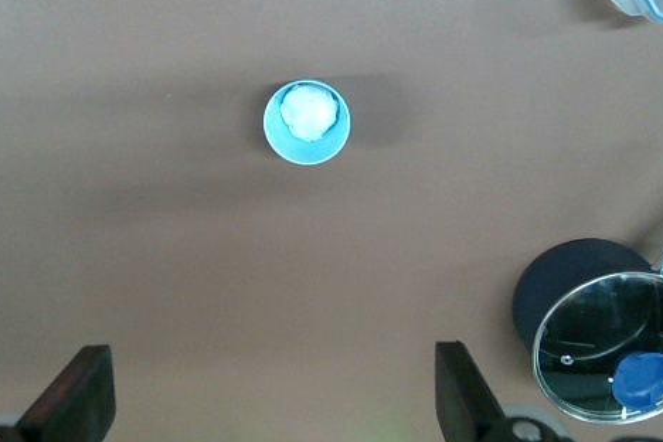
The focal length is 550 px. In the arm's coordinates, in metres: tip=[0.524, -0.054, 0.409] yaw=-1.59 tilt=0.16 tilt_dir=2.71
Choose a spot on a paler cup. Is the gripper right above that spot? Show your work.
Paler cup: at (308, 121)
Spot straight below the gripper: (322, 108)
Offset right in the image ≈ -0.014 m
Offset up in the image ≈ -0.013 m
Image right, in the arm's axes = (cos(yaw), sin(yaw)) = (cos(-1.59), sin(-1.59)) = (-0.019, -1.000)
Image up, in the arm's axes = (-sin(yaw), cos(yaw)) = (1.000, -0.019)
Move = offset right × image right + offset up × image up = -0.014 × (-0.019, -1.000) + (-0.013) × (1.000, -0.019) = (-0.013, 0.014) m
New position = tip + move = (0.524, -0.054) + (-0.013, 0.014) = (0.511, -0.040) m
Length of the move = √((-0.013)² + 0.014²) = 0.019 m
Lined up (within 0.02 m)? 0.019 < 0.02, so yes
